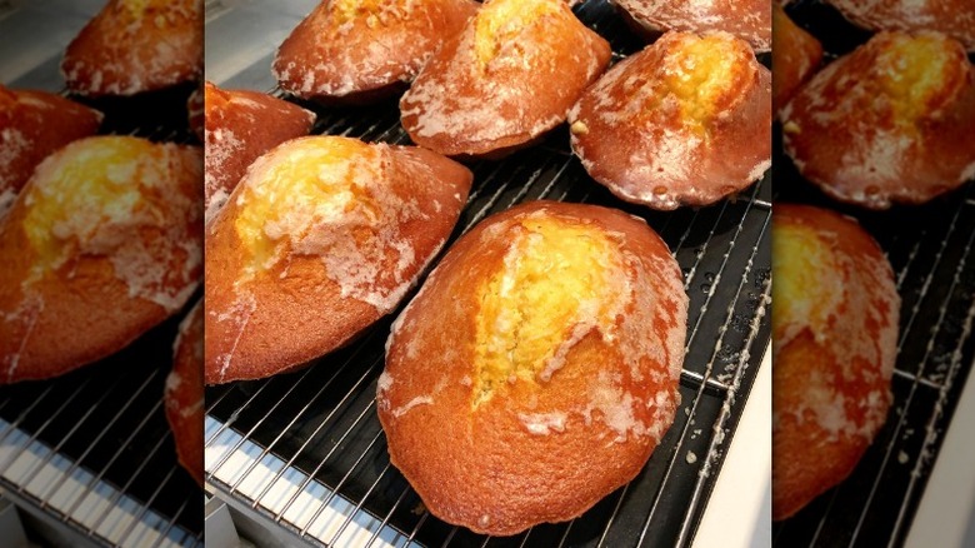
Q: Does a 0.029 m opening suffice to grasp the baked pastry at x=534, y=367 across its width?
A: No.
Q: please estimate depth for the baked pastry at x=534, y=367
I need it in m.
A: 0.193
